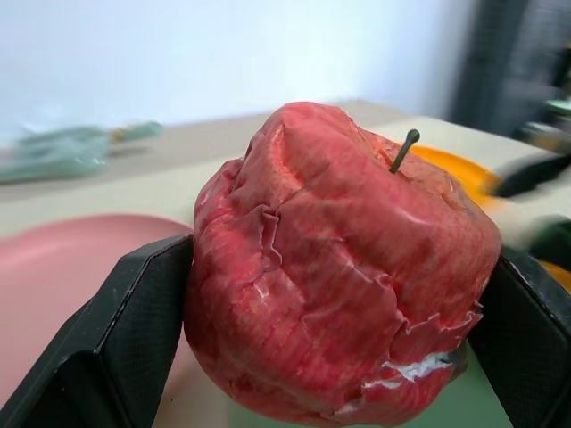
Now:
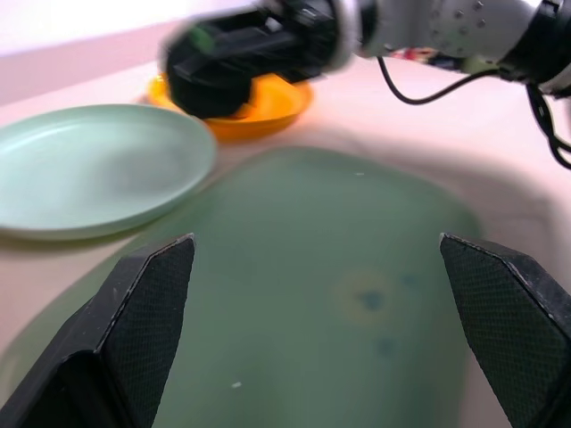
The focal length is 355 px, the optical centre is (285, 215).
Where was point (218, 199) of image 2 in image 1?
hidden
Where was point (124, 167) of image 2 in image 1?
hidden
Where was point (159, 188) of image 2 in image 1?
hidden
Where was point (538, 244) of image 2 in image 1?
out of view
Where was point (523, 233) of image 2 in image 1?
out of view
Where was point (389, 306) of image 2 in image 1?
out of view
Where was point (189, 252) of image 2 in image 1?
on the gripper
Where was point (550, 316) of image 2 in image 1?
on the gripper
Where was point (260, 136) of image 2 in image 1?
hidden
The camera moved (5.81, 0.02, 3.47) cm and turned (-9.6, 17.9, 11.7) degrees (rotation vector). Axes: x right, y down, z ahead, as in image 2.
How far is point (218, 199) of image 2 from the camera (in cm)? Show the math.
Match in image 1: hidden, so can't triangulate
Estimated depth ~ 27.5 cm
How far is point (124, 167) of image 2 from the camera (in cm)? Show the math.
Match in image 1: hidden, so can't triangulate
Estimated depth ~ 30.3 cm
